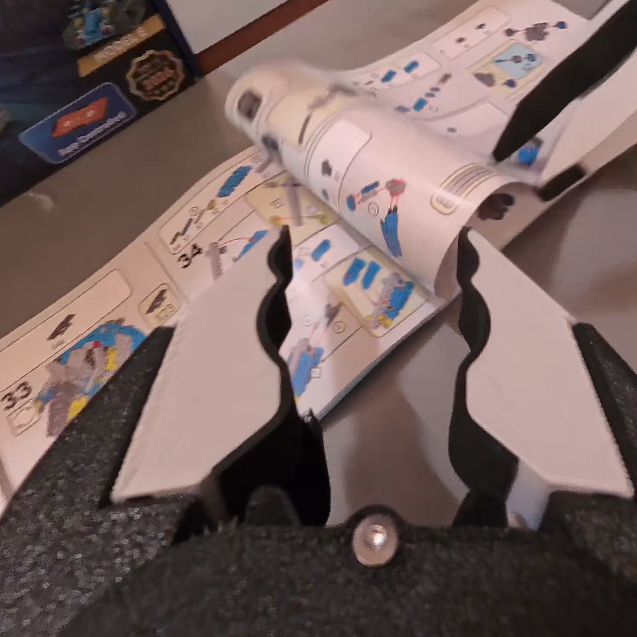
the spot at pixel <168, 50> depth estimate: 23 cm
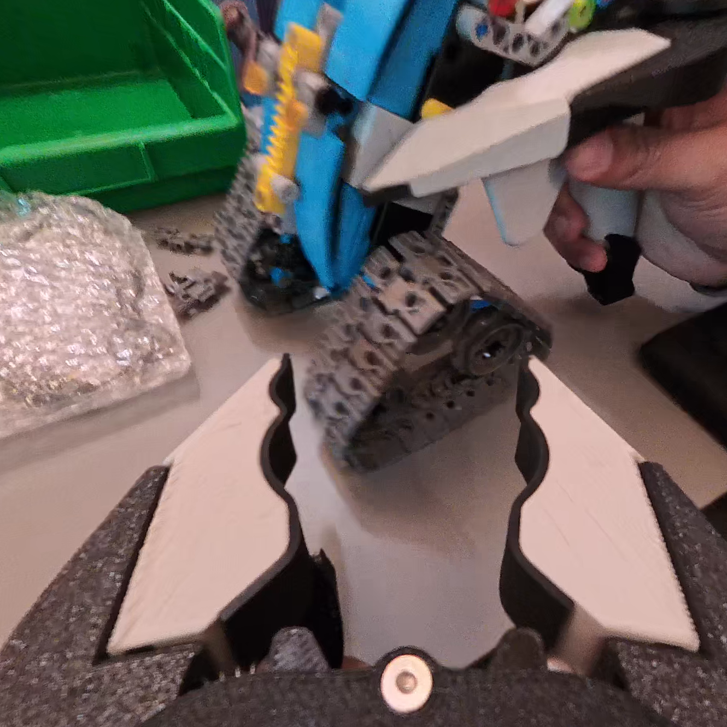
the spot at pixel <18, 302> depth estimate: 24 cm
